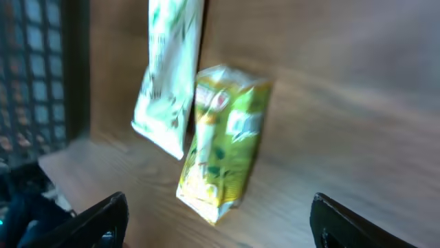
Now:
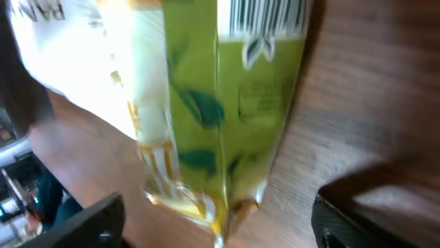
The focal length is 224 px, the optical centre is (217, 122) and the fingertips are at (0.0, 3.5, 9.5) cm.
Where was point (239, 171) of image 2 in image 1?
[227, 177]
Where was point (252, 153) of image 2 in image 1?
[233, 171]
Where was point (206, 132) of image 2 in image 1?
[219, 160]
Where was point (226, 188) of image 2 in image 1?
[222, 183]
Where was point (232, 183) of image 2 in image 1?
[224, 181]
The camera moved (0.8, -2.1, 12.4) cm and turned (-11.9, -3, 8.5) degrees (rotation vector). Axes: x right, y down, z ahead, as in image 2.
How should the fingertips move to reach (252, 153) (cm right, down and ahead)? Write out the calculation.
Same point in image 1: (233, 171)
Lens distortion: too large to triangulate
Estimated depth: about 7.7 cm
Right of the camera = (x - centre x) * depth / focal length = (252 - 217) * 7.7 / 224 = 1.2 cm
Down from the camera = (y - centre y) * depth / focal length = (153 - 122) * 7.7 / 224 = 1.1 cm
Offset = (right, down, depth) - fingertips = (1.2, 1.1, 7.7) - (0.0, 3.5, 9.5) = (1.2, -2.4, -1.8) cm
Between the fingers? no
